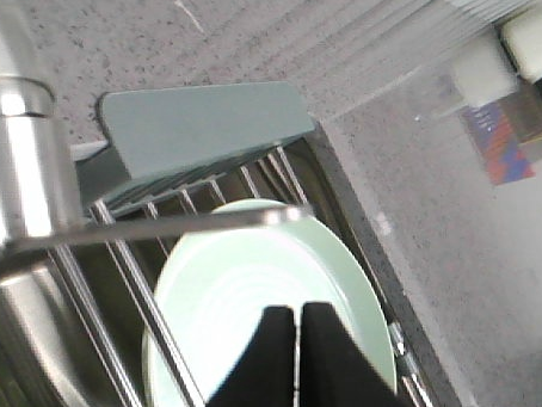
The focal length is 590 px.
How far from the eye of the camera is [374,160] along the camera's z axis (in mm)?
493

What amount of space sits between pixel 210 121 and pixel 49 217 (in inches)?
7.27

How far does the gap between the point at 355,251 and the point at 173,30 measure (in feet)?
0.659

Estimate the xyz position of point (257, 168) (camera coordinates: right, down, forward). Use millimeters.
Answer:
(-10, -25, 417)

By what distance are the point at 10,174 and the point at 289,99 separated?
29.0cm

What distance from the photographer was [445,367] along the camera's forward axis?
43.1cm

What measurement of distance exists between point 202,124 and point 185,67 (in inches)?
1.48

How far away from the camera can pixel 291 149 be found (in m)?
0.427

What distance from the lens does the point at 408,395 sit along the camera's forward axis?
1.346 ft

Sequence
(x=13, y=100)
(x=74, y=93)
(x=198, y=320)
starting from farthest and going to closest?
(x=198, y=320), (x=74, y=93), (x=13, y=100)

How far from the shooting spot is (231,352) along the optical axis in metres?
0.339

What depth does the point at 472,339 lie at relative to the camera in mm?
500

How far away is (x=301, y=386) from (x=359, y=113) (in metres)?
0.435

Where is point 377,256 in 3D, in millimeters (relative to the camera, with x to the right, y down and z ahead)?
(78, 38, 428)

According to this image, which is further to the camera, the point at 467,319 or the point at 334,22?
the point at 334,22

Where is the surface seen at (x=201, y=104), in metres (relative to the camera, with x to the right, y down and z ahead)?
(-0.036, -0.051, 0.306)

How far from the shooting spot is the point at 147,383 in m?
0.267

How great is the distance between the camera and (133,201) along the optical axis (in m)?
0.313

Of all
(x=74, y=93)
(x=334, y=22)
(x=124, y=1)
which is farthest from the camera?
(x=334, y=22)

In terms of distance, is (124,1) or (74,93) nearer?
(74,93)

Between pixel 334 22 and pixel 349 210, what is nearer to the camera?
pixel 349 210

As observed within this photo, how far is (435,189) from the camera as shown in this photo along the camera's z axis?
1.962 ft

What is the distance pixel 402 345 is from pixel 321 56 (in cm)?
24.5
